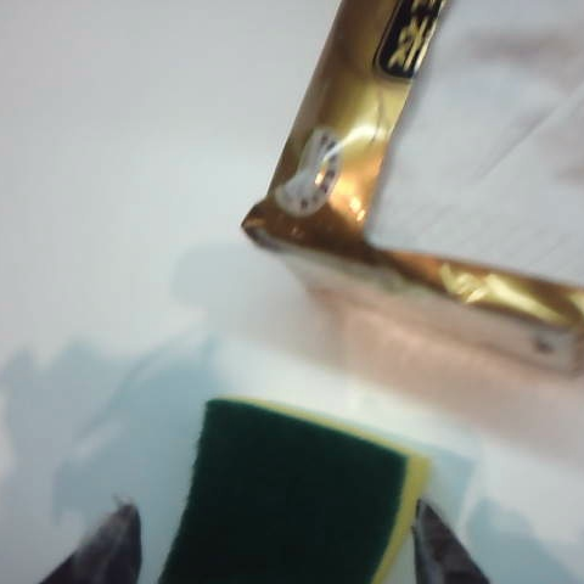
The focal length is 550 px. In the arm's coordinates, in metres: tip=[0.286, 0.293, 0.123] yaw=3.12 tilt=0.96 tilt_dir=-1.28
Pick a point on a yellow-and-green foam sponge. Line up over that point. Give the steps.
Yellow-and-green foam sponge: at (295, 499)
Spot straight below the gripper: (390, 501)
Gap right in the picture ≈ -0.028 m
Gap up in the picture ≈ -0.001 m
Picture right, in the arm's axes = (cos(yaw), sin(yaw)) = (cos(3.12), sin(3.12)) = (-1.000, 0.022)
Picture up, in the arm's axes = (-sin(yaw), cos(yaw)) = (-0.022, -1.000)
Move = gap right × picture right + gap up × picture up = -0.028 × (-1.000, 0.022) + (-0.001) × (-0.022, -1.000) = (0.028, 0.000) m
Target = tip + move = (0.286, 0.293) + (0.028, 0.000) = (0.314, 0.293) m
Length of the move = √(0.028² + 0.000²) = 0.028 m
Already lined up (within 0.02 m)? 0.028 ≥ 0.02, so no
